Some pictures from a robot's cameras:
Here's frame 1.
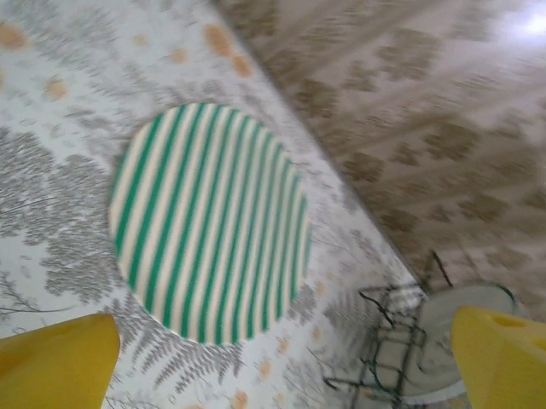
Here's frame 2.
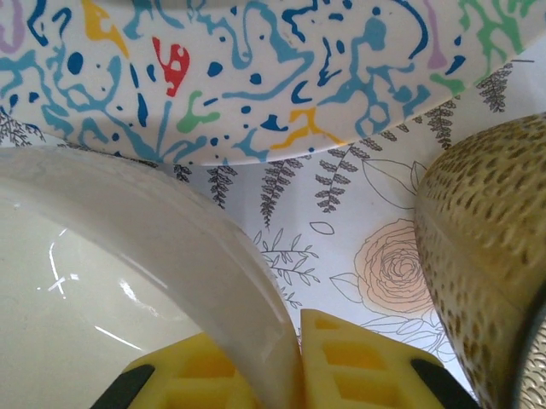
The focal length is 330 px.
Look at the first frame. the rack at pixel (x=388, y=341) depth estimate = 50.2 cm
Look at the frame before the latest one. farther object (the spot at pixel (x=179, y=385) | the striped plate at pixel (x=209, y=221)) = the striped plate at pixel (x=209, y=221)
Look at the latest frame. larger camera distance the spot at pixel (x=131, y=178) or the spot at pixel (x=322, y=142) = the spot at pixel (x=322, y=142)
